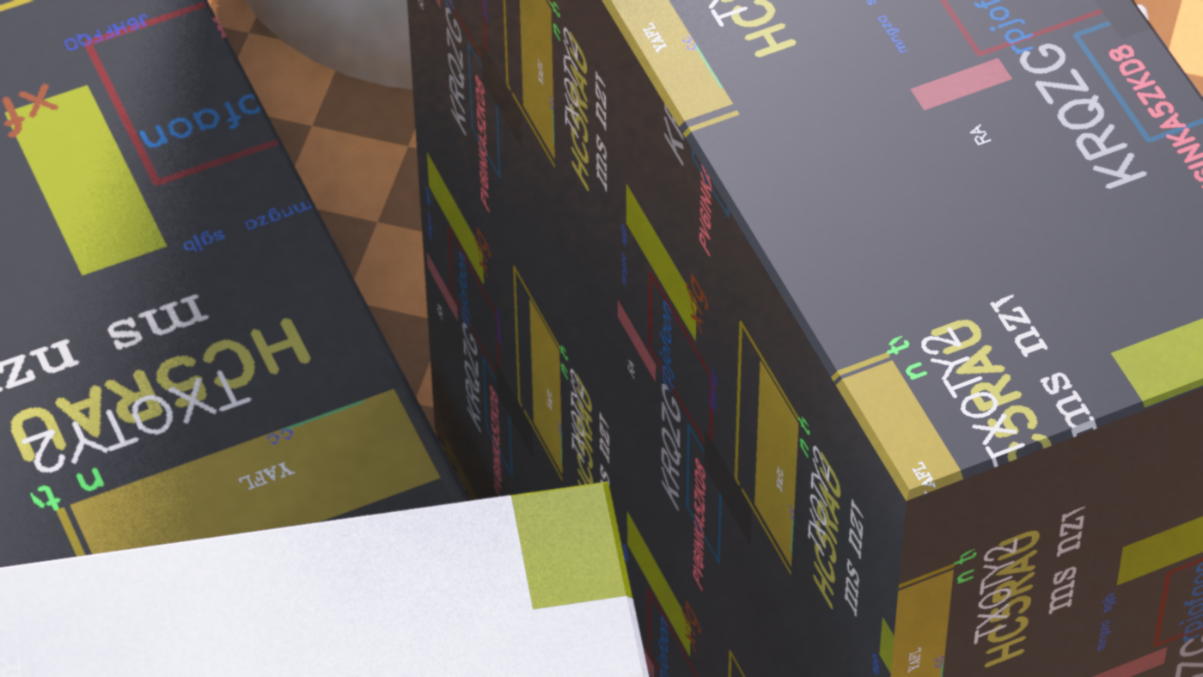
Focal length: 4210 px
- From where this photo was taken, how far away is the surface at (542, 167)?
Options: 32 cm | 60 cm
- 60 cm
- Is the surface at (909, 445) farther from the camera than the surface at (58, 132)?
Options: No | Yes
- No
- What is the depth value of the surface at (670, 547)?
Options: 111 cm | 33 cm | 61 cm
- 61 cm
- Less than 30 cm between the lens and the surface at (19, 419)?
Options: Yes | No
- No
